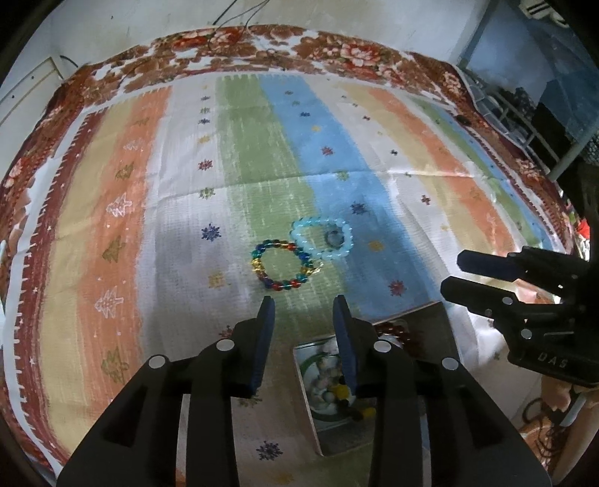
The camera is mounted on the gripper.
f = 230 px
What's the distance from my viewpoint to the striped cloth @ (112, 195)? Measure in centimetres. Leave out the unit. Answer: 23.9
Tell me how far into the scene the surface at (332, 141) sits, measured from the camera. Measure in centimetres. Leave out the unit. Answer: 36.6
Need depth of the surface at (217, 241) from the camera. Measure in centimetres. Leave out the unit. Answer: 24.3
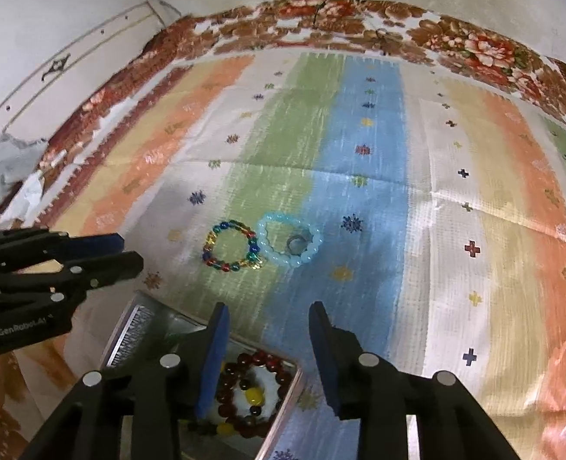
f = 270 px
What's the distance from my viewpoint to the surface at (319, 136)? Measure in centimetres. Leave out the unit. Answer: 35.6
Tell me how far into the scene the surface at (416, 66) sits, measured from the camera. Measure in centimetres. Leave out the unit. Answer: 47.9
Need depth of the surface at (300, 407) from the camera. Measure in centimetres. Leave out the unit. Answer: 17.9
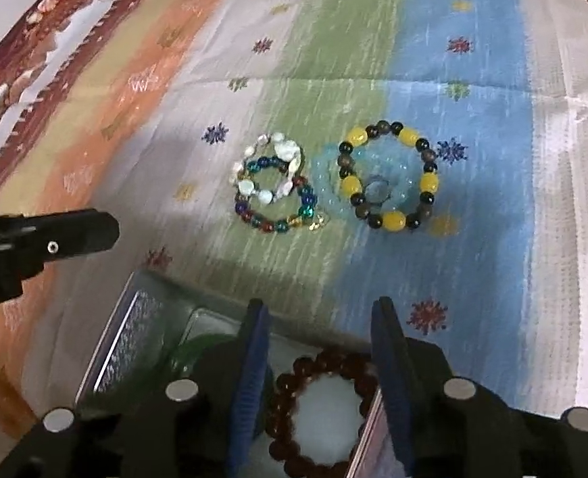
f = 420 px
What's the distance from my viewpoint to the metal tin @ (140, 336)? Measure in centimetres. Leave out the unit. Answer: 22.2
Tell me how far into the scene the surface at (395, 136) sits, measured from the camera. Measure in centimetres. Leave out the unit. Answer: 28.8
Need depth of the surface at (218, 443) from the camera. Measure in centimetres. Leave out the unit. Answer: 7.2
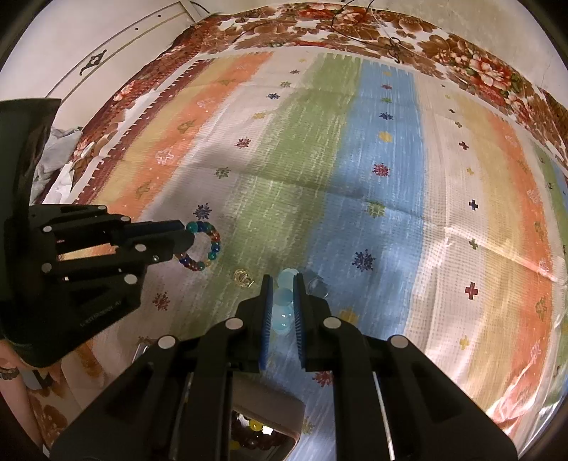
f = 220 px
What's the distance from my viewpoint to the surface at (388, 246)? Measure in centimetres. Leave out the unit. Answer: 20.6
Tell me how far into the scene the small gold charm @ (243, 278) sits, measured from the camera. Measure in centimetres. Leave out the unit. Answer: 21.6
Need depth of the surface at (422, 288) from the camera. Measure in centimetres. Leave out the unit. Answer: 18.3
